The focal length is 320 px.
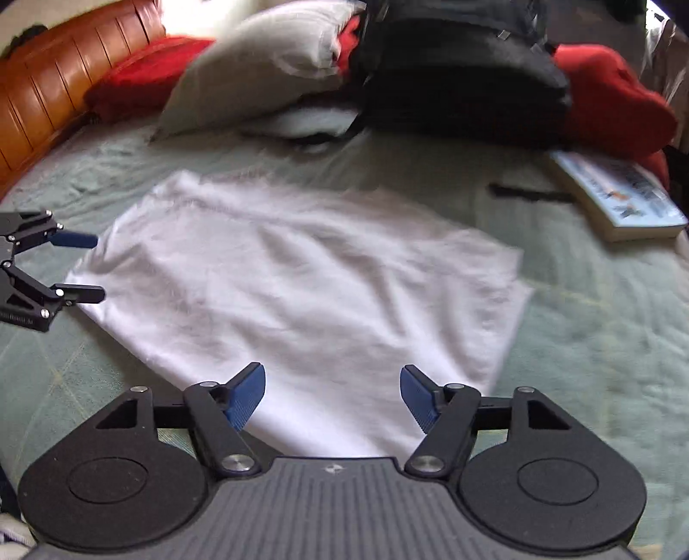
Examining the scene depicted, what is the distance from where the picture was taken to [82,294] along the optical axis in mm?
215

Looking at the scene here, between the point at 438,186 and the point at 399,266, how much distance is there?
0.142 m

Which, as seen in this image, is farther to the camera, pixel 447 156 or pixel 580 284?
pixel 447 156

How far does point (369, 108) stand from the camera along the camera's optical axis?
41.0cm

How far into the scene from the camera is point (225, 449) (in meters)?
0.061

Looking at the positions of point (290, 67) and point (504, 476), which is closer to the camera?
point (504, 476)

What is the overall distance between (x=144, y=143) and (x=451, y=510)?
793 millimetres

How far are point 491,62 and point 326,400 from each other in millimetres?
417

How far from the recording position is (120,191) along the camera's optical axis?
0.451 m

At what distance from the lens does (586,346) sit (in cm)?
22.1

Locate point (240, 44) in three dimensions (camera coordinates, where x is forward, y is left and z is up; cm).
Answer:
(49.9, 19.9, 53.2)

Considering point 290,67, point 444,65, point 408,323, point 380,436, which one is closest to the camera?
point 380,436

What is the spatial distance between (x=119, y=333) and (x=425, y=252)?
0.992 feet

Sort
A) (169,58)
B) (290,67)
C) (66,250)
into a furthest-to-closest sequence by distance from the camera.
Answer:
(169,58) > (290,67) > (66,250)

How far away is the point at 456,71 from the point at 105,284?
0.494 metres

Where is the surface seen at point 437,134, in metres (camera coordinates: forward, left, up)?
(0.426, -0.156, 0.247)

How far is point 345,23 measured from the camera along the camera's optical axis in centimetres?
63.1

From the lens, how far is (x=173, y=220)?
36.7 cm

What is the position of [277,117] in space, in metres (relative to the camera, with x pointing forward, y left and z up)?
(0.525, 0.106, 0.333)

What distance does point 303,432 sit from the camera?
0.635 feet

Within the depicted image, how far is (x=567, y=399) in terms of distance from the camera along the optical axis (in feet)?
0.644

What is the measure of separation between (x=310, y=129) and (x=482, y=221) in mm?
327

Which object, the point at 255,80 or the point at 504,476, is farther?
the point at 255,80
